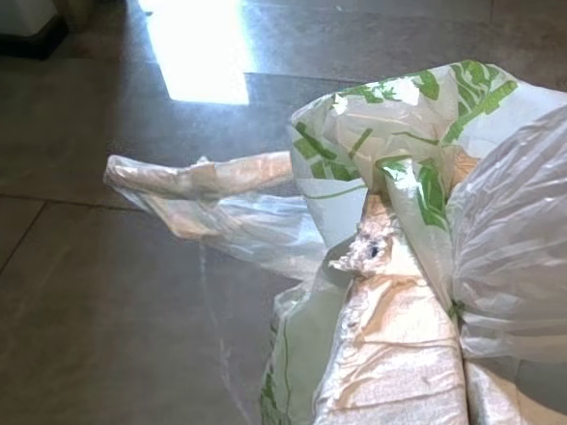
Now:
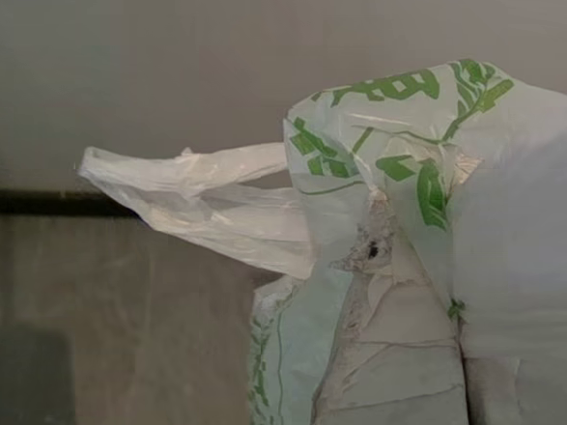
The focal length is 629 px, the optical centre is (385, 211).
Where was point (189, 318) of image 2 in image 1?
out of view
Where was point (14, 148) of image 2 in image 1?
out of view
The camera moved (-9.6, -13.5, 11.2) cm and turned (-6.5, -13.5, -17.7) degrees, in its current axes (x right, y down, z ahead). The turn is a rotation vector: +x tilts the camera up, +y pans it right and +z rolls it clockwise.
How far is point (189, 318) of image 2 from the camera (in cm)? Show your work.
Same point in image 1: out of view, so can't triangulate
Estimated depth ≈ 78.5 cm
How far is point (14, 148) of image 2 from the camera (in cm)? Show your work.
Same point in image 1: out of view, so can't triangulate
Estimated depth ≈ 76.4 cm
